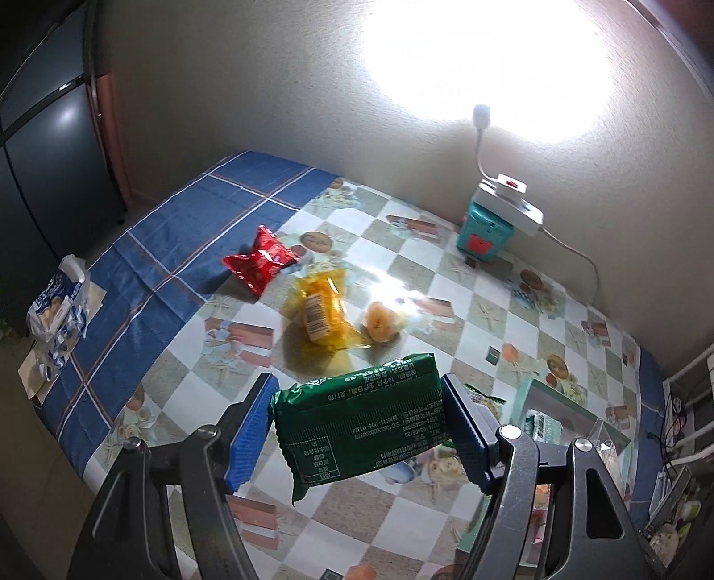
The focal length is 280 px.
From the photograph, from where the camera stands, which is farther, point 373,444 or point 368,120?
point 368,120

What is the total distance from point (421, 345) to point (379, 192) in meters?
0.324

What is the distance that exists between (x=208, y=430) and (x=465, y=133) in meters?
0.477

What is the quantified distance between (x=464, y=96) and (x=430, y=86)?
0.181 ft

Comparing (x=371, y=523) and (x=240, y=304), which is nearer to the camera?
(x=371, y=523)

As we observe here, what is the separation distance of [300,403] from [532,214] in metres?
0.419

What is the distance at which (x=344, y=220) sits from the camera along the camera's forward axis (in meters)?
0.440

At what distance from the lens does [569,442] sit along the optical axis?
263mm

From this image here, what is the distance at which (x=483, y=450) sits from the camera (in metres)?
0.065

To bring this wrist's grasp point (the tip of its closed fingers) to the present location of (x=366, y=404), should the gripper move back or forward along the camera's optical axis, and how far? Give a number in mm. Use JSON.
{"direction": "back", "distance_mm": 33}

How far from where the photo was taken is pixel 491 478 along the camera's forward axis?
2.24 inches

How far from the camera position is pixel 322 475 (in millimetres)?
90

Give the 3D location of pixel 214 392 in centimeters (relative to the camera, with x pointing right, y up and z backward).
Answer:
(-15.3, -9.3, -25.9)

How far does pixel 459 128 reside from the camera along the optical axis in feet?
1.145

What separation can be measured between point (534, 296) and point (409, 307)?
24.9 centimetres

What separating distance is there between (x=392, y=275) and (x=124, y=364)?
0.389 meters

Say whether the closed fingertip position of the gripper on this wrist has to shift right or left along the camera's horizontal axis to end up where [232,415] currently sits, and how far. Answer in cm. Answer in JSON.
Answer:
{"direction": "left", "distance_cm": 4.1}

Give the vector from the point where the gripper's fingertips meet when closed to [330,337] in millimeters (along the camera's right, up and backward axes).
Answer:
(-26, 2, -155)

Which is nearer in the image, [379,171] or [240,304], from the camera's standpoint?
[240,304]

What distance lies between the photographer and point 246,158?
0.535 meters

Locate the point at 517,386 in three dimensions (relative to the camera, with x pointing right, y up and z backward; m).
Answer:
(0.217, -0.107, -0.311)

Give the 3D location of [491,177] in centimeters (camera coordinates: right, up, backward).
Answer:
(22.6, 21.5, -38.0)

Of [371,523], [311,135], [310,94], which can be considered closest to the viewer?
[371,523]

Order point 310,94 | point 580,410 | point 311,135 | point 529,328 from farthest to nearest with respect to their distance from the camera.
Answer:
1. point 311,135
2. point 310,94
3. point 529,328
4. point 580,410

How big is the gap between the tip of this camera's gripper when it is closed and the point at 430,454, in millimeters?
192

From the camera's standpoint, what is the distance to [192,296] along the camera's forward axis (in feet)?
1.049

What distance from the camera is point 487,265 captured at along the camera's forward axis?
0.433m
